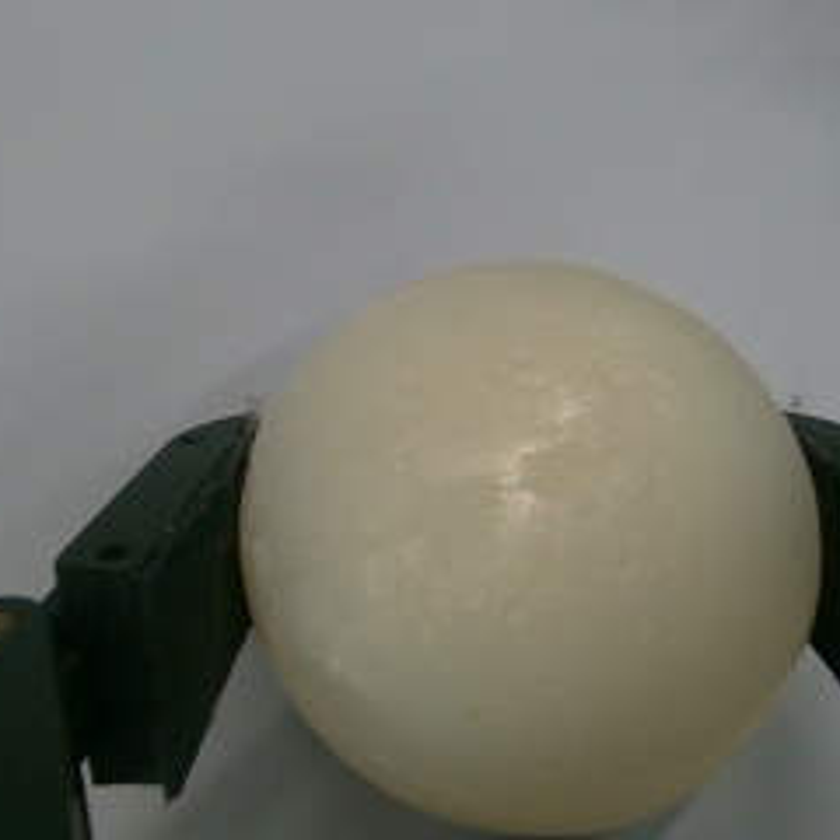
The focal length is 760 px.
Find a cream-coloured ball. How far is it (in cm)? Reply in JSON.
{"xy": [533, 519], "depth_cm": 7.1}
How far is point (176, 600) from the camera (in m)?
0.071
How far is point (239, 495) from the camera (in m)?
0.086
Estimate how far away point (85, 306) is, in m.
0.137
